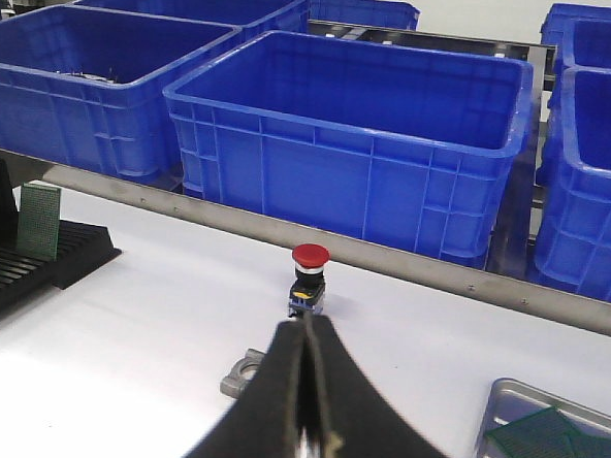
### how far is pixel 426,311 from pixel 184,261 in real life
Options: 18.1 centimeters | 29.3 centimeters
29.3 centimeters

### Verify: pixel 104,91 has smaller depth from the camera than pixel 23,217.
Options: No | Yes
No

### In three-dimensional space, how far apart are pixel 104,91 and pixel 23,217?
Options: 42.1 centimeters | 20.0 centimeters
20.0 centimeters

